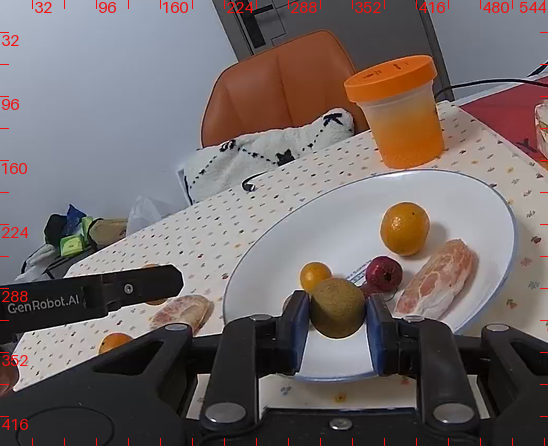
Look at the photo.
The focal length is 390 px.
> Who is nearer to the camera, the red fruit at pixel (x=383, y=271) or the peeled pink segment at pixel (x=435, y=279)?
the peeled pink segment
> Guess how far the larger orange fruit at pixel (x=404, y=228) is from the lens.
0.262 metres
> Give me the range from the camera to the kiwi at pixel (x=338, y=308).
0.126 metres
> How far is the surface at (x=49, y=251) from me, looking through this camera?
1.902 metres
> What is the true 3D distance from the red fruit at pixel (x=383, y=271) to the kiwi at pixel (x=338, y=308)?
0.134 metres
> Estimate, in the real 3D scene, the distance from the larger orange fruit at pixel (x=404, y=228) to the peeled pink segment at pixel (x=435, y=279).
0.056 metres
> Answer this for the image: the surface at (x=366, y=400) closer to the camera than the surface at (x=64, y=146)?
yes
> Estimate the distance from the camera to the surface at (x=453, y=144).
0.407 metres
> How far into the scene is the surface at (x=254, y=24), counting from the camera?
1.576 metres
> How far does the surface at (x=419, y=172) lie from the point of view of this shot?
0.306 metres
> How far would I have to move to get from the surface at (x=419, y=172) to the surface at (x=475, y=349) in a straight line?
0.247 metres
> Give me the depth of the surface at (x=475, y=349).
0.082 metres
